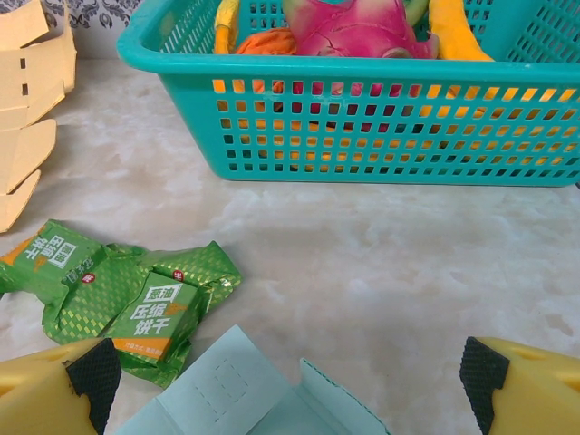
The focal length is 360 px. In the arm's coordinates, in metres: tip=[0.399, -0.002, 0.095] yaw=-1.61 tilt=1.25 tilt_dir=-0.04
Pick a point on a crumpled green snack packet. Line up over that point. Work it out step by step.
Crumpled green snack packet: pixel (136, 294)
Spot straight below the gripper: (290, 432)
Offset right in the picture ≈ -0.077 m
Offset up in the picture ≈ 0.061 m
Picture right, in the arm's axes = (cos(yaw), sin(yaw)) = (cos(-1.61), sin(-1.61)) = (-0.039, -0.999)
Picture up, in the arm's axes = (-sin(yaw), cos(yaw)) = (0.999, -0.039)
Move = offset right × picture right + offset up × picture up = -0.077 × (-0.039, -0.999) + 0.061 × (0.999, -0.039) = (0.064, 0.075) m
Goal = tip + move = (0.399, -0.002) + (0.064, 0.075) = (0.463, 0.073) m
Distance to move = √(0.064² + 0.075²) = 0.099 m
Lined up to begin with (within 0.02 m)? 0.099 ≥ 0.02, so no
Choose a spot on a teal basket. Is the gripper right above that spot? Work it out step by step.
Teal basket: pixel (390, 136)
Spot straight below the gripper: (290, 432)
Offset right in the picture ≈ 0.063 m
Offset up in the picture ≈ 0.154 m
Picture right, in the arm's axes = (cos(yaw), sin(yaw)) = (cos(-1.61), sin(-1.61)) = (-0.039, -0.999)
Picture up, in the arm's axes = (-sin(yaw), cos(yaw)) = (0.999, -0.039)
Move = offset right × picture right + offset up × picture up = 0.063 × (-0.039, -0.999) + 0.154 × (0.999, -0.039) = (0.151, -0.069) m
Goal = tip + move = (0.399, -0.002) + (0.151, -0.069) = (0.550, -0.071) m
Distance to move = √(0.151² + (-0.069)²) = 0.166 m
Lined up (within 0.02 m)? 0.166 ≥ 0.02, so no
